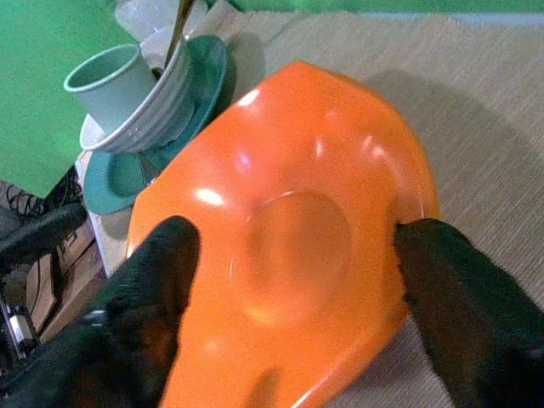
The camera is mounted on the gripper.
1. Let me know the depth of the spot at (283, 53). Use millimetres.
308
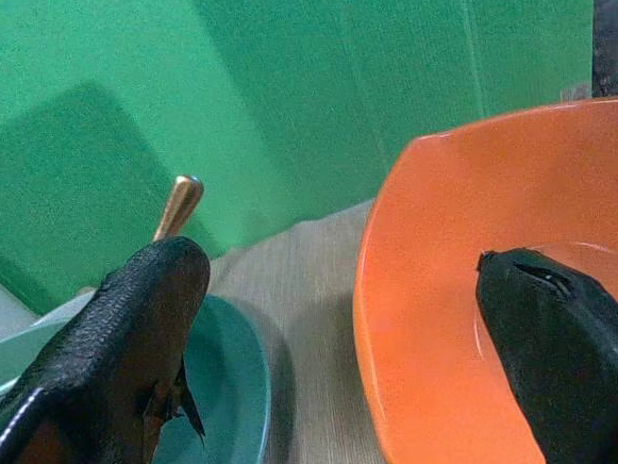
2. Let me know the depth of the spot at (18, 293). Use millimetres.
390
